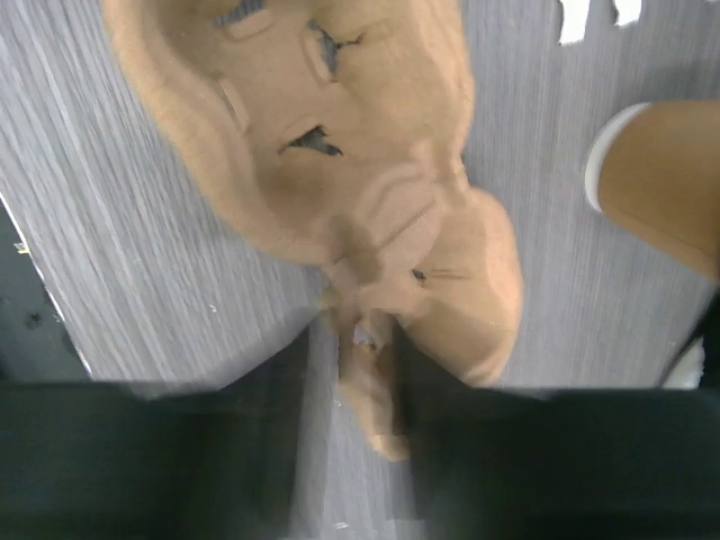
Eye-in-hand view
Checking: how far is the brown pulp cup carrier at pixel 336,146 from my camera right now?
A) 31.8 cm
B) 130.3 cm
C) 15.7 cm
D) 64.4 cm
C
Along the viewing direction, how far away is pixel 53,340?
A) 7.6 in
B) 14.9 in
A
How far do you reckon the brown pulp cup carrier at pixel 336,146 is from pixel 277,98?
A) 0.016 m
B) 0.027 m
B
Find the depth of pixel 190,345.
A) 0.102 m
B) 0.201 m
B
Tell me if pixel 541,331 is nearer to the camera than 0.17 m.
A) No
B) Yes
A
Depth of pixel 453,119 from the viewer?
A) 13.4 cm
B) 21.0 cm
A
